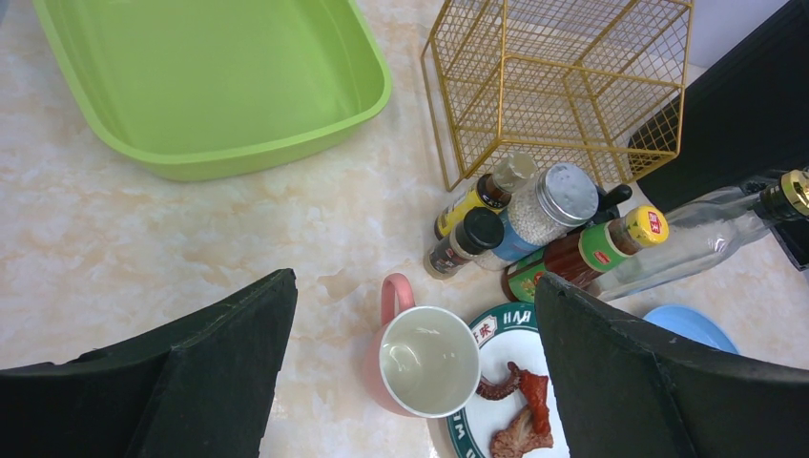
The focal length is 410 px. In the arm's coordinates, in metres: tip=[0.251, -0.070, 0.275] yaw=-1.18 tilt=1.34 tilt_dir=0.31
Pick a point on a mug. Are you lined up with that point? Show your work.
Mug: at (423, 357)
Spot straight below the gripper: (317, 370)
Offset right in the picture ≈ 0.094 m
Offset up in the picture ≈ 0.014 m
Picture right, in the arm's axes = (cos(yaw), sin(yaw)) = (cos(-1.18), sin(-1.18)) = (0.381, -0.925)
Picture up, in the arm's axes = (-sin(yaw), cos(yaw)) = (0.925, 0.381)
Move = offset right × picture right + offset up × picture up = 0.094 × (0.381, -0.925) + 0.014 × (0.925, 0.381) = (0.049, -0.082) m
Target = tip + move = (0.251, -0.070) + (0.049, -0.082) = (0.300, -0.152) m
Distance to move = √(0.049² + (-0.082)²) = 0.096 m
Lined up (within 0.02 m)? 0.096 ≥ 0.02, so no
